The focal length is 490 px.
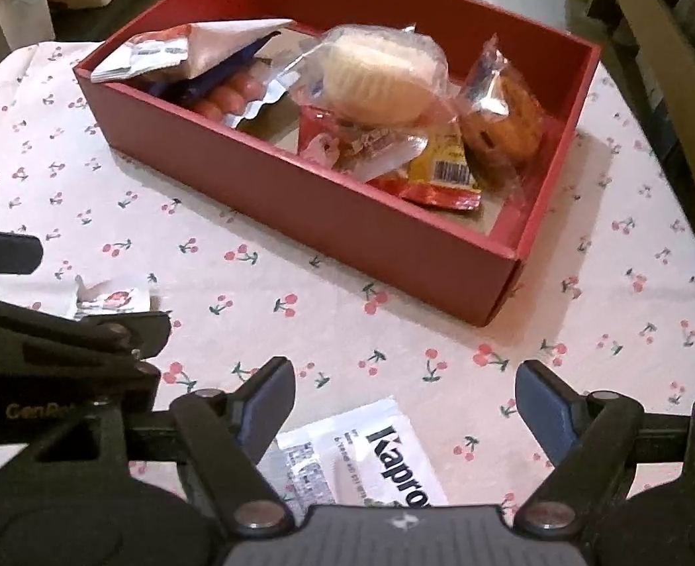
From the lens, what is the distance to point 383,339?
0.802 ft

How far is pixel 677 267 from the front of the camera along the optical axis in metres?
0.263

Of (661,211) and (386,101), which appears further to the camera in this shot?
(661,211)

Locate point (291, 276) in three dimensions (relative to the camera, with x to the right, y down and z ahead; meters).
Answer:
(-0.030, -0.003, 0.262)

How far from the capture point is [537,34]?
0.274 meters

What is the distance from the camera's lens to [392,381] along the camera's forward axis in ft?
0.767

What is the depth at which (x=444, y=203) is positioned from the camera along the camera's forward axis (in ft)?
0.891

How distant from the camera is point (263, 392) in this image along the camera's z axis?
0.112 meters

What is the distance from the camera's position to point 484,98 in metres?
0.255

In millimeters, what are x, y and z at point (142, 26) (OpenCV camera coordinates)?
(-144, -168, 282)

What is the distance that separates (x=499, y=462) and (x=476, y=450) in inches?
0.49

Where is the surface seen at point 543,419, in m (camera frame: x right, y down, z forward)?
(0.045, 0.033, 0.107)

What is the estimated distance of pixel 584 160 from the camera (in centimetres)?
30.5

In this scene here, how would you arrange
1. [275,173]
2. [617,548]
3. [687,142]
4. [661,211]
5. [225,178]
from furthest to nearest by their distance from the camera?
[687,142]
[661,211]
[225,178]
[275,173]
[617,548]

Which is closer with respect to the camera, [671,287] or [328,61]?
[328,61]

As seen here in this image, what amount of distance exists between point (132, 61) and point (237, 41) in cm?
7.1

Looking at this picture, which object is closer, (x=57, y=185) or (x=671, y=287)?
(x=671, y=287)

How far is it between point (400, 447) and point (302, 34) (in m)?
0.324

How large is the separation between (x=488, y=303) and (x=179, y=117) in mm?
176

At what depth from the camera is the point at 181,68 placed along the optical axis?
241 mm

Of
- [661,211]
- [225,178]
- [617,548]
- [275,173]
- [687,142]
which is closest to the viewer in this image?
[617,548]

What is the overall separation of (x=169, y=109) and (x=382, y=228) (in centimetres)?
12.6

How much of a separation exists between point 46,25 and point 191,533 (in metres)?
0.852
